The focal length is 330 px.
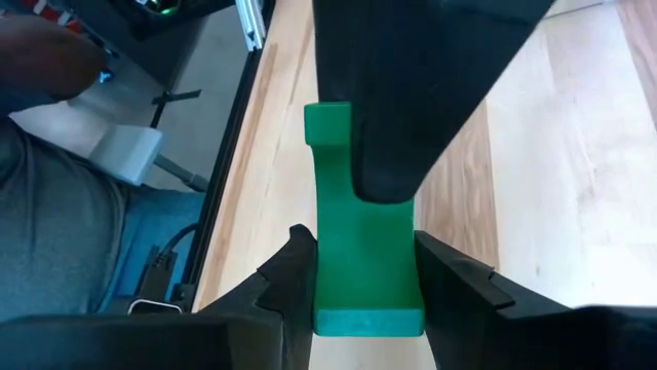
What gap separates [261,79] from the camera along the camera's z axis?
369 mm

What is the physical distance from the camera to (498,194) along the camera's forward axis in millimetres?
212

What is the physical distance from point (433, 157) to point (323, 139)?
37 mm

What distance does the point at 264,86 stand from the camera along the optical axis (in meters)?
0.361

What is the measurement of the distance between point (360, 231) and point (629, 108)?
0.696ft

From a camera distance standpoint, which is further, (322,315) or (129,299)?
(129,299)

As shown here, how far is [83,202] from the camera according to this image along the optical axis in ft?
1.715

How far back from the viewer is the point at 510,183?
0.694 ft

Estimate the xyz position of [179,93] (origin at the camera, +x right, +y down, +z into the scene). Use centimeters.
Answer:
(-95.5, -56.5, 202.4)

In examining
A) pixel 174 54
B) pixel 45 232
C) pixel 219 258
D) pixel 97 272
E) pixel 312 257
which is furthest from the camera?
pixel 174 54

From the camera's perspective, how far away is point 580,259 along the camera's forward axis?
7.05 inches

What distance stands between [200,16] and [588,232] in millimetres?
566

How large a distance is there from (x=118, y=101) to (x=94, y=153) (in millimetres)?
1943

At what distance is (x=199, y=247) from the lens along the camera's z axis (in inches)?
11.77

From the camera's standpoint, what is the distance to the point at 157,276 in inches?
10.25

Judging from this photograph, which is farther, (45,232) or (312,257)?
(45,232)

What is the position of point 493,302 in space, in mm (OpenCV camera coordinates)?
(29, 22, 61)
